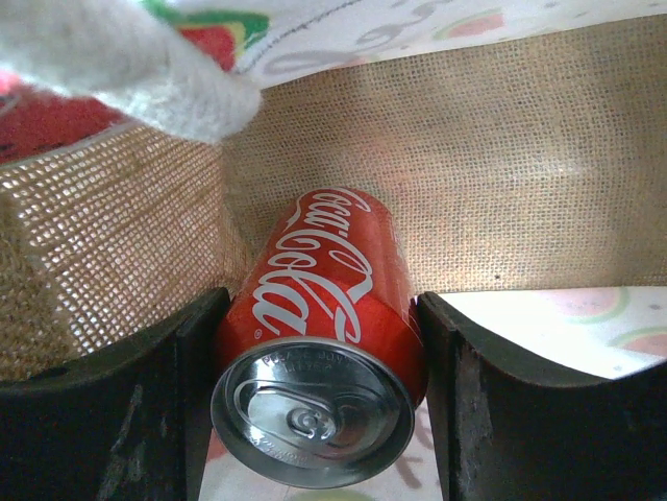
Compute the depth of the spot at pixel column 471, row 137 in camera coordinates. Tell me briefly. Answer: The z-distance from the camera to the spot at pixel column 471, row 137 is 18.3 cm.
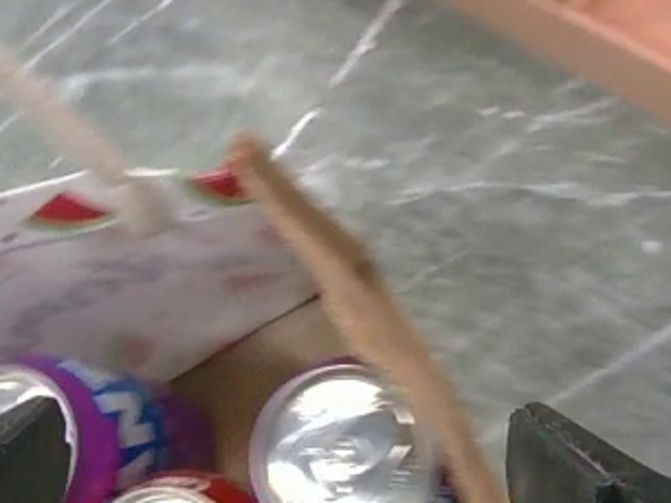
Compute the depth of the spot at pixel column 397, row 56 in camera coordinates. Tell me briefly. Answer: The z-distance from the camera to the spot at pixel column 397, row 56 is 41.3 cm.
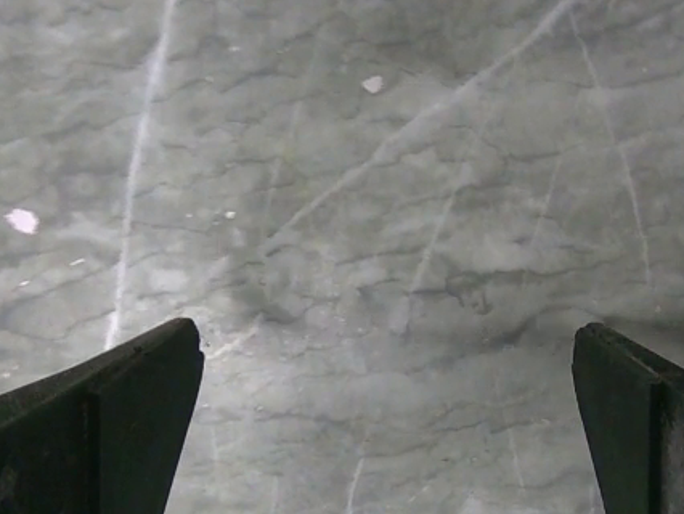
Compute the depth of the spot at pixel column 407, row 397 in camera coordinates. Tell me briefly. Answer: The z-distance from the camera to the spot at pixel column 407, row 397 is 16.9 cm.
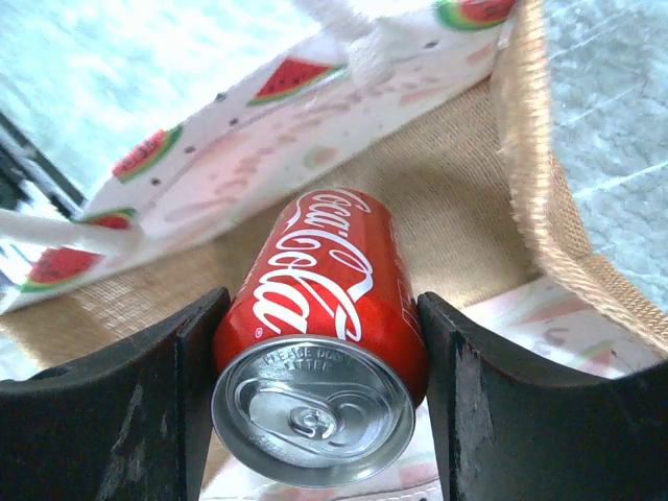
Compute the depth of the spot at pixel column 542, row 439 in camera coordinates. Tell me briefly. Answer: The z-distance from the camera to the spot at pixel column 542, row 439 is 5.8 cm.
